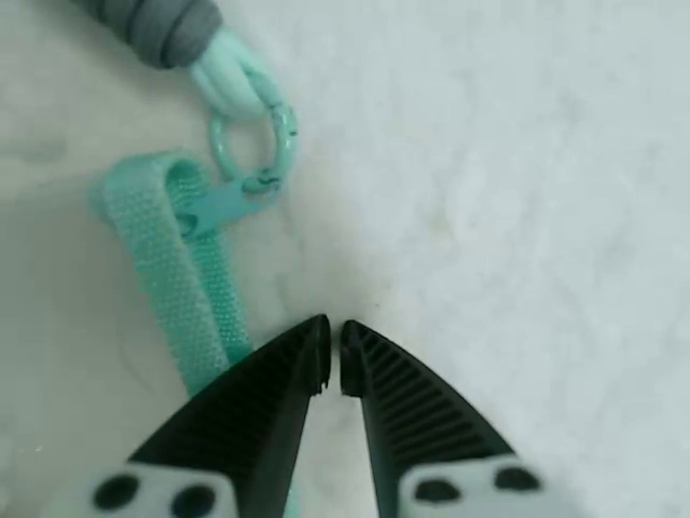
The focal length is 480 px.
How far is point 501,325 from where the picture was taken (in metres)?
0.139

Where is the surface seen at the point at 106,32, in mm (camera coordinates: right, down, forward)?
(-60, -55, 118)

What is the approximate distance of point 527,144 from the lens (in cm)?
12.3

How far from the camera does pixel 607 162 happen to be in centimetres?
12.4

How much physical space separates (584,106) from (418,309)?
67 millimetres

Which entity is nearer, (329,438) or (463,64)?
(463,64)

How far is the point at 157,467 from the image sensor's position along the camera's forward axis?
0.077 metres

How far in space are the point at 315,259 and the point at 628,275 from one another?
0.280 feet

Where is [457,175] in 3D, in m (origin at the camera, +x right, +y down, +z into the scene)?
(0.026, -0.022, 0.127)

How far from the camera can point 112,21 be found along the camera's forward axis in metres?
0.110

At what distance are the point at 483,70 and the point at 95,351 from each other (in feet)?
0.434

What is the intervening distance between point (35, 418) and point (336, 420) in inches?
3.70

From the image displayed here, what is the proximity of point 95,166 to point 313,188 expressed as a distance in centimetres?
5.7

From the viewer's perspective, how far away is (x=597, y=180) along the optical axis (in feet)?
0.411

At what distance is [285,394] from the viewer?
10.2 cm

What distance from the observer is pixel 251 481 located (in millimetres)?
79

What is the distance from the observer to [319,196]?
130 millimetres

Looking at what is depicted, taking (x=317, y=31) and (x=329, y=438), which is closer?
(x=317, y=31)

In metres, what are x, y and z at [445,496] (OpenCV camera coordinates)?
(0.013, 0.035, 0.073)

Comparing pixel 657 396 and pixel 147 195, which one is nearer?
pixel 147 195

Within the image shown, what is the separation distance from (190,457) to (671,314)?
12.8cm
